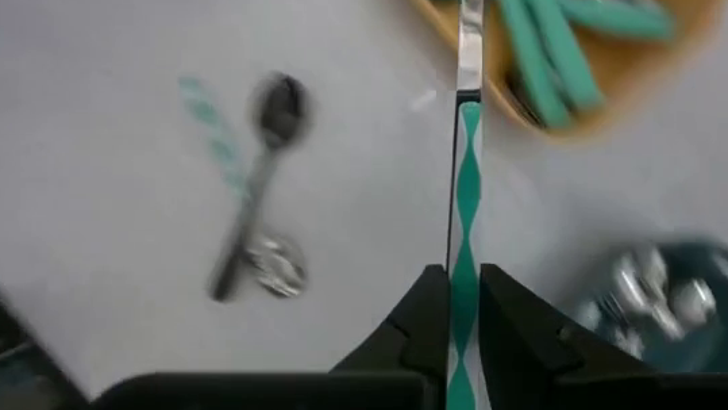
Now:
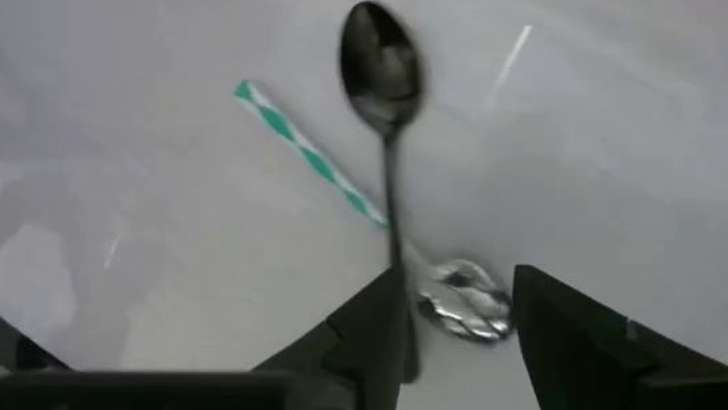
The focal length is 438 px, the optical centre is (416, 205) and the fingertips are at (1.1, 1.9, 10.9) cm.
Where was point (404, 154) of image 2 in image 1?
[279, 166]
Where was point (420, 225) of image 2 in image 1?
[270, 212]
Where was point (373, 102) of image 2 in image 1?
[272, 130]
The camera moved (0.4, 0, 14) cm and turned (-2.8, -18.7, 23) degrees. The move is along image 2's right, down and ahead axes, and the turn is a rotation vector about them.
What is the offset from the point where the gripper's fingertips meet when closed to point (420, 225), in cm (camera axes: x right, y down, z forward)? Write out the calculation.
In image 1: (270, 212)
Lens distortion: small
With the camera's turn undone = (270, 212) rotated by (2.8, 18.7, -23) degrees = (424, 217)
Shift in y = 217 − 225 = -8 px, too small to triangulate
Depth by eye ≈ 21.0 cm
Right of the camera = (x − centre x) × depth ÷ focal length = (420 − 416) × 21.0 ÷ 438 = 0.2 cm
Down from the camera = (y − centre y) × depth ÷ focal length = (225 − 205) × 21.0 ÷ 438 = 1.0 cm
Offset = (right, down, depth) − fingertips = (0.2, 1.0, 21.0) − (1.1, 1.9, 10.9) = (-0.9, -0.9, 10.1) cm
Between the fingers? no
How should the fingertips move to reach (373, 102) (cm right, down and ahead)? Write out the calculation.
In image 1: (272, 130)
Lens distortion: small
With the camera's turn undone = (272, 130) rotated by (2.8, 18.7, -23) degrees = (395, 145)
Shift in y = 145 − 102 = 43 px
Pixels from centre = 145 − 205 = -60 px
Depth = (focal length × move down − pixels from centre × move ahead) ÷ shift = (438 × 0 − (-60) × 14) ÷ 43 = (0 − (-840)) ÷ 43 = 840 ÷ 43 = 19.5 cm
Right of the camera = (x − centre x) × depth ÷ focal length = (373 − 416) × 19.5 ÷ 438 = -1.9 cm
Down from the camera = (y − centre y) × depth ÷ focal length = (102 − 205) × 19.5 ÷ 438 = -4.6 cm
Offset = (right, down, depth) − fingertips = (-1.9, -4.6, 19.5) − (1.1, 1.9, 10.9) = (-3.0, -6.5, 8.6) cm
Between the fingers? no
